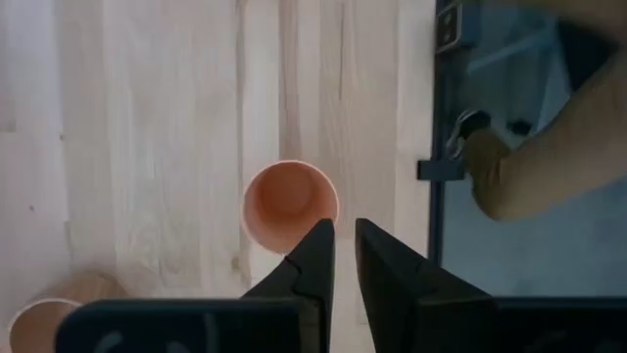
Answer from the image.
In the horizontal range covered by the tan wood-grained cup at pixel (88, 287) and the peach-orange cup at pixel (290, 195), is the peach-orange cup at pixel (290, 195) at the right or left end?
Right
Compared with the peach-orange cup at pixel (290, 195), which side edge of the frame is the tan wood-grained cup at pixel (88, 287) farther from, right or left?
Right
